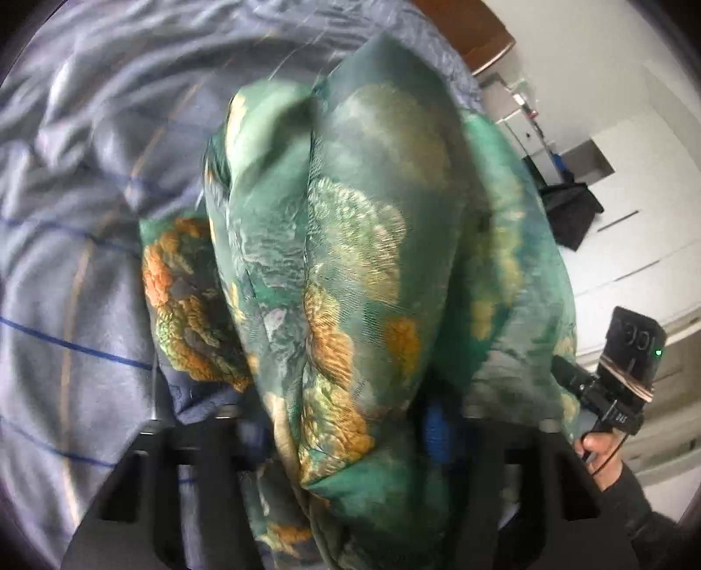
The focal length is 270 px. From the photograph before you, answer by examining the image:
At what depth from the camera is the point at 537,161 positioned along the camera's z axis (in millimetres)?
1389

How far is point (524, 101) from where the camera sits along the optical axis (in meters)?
1.113

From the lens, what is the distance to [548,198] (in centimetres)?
144.3

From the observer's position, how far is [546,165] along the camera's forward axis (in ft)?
4.583

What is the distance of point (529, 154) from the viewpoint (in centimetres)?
133.9

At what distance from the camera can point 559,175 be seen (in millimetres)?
1438

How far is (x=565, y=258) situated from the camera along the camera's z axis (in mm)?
1633
